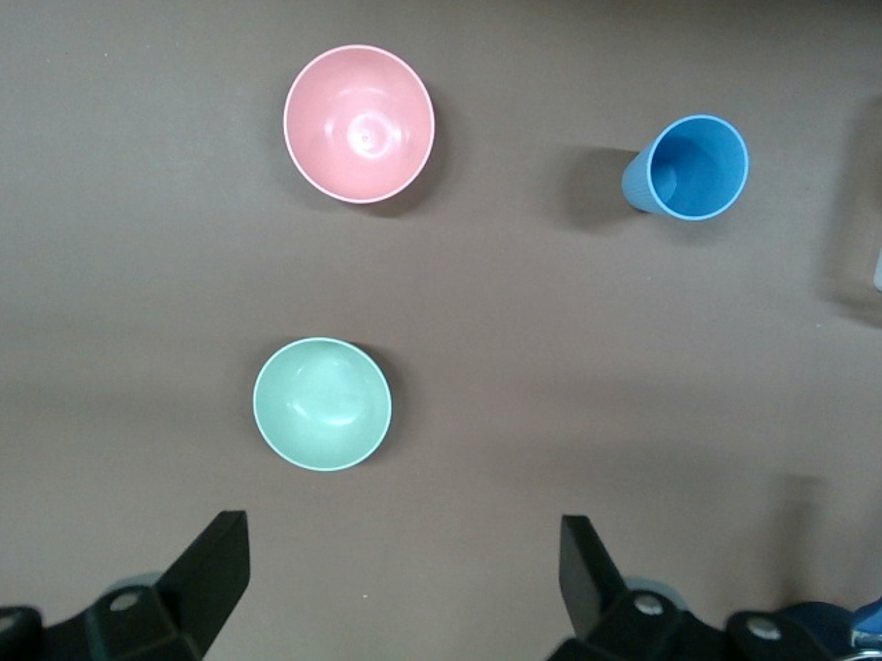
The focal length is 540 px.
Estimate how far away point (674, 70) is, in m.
0.514
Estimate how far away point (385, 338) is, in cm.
56.1
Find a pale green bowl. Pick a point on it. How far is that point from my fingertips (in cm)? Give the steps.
Where the fingertips would meet: at (409, 526), depth ≈ 16.4 cm
Pale green bowl: at (323, 406), depth ≈ 56.9 cm
Forward = object depth − fingertip depth = 56.9 − 16.4 = 40.5 cm
Right of the fingertips ≈ -11.9 cm
Down from the fingertips ≈ 1.9 cm
Distance = √(forward² + right² + down²) = √(40.5² + (-11.9)² + 1.9²) = 42.3 cm
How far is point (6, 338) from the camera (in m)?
0.560
